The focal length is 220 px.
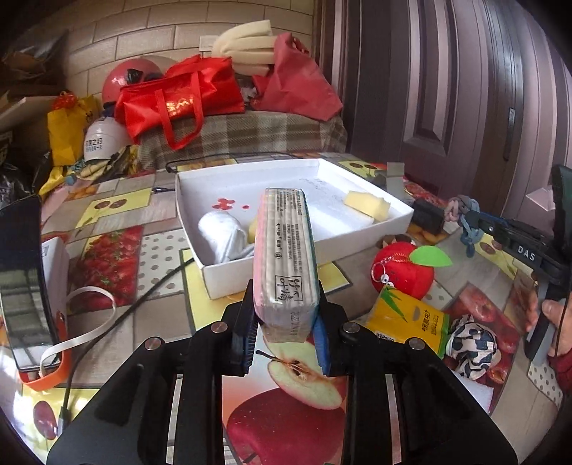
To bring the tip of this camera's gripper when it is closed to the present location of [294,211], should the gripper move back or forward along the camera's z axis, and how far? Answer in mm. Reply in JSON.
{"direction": "back", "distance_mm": 24}

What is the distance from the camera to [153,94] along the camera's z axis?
458 millimetres

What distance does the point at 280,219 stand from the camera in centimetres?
10.3

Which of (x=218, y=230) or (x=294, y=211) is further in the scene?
(x=218, y=230)

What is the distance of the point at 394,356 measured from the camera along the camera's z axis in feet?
0.203

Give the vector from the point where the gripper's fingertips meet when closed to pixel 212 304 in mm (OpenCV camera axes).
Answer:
(-61, 27, 47)

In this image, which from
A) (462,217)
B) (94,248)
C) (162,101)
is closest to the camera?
(462,217)

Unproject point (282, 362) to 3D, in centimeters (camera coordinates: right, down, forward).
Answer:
(0.0, 9.3, 14.1)

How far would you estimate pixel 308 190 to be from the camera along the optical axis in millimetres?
388

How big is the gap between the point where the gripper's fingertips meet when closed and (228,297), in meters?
0.075

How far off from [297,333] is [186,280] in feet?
0.473

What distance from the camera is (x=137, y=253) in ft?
0.736

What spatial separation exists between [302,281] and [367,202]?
0.230 m

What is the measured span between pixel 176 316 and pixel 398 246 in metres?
0.214

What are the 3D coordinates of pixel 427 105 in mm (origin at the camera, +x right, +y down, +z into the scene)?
(522, -466, 569)

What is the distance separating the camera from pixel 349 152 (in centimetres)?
79.8

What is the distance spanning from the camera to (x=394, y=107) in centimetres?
70.4

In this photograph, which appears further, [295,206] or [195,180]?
[195,180]

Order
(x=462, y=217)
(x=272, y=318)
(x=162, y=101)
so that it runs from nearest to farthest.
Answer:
(x=272, y=318) → (x=462, y=217) → (x=162, y=101)

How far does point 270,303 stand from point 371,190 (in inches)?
12.95

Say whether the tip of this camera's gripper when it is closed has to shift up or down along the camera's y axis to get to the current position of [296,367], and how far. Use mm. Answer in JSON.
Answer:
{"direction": "down", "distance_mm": 61}

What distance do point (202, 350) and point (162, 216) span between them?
29.2cm

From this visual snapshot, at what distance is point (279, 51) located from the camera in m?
0.523

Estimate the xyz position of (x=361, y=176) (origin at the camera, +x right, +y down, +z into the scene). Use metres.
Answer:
(0.190, -0.139, 0.498)

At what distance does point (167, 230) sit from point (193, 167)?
284mm

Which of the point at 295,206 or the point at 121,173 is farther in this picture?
the point at 121,173

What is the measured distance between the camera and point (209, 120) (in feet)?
1.865
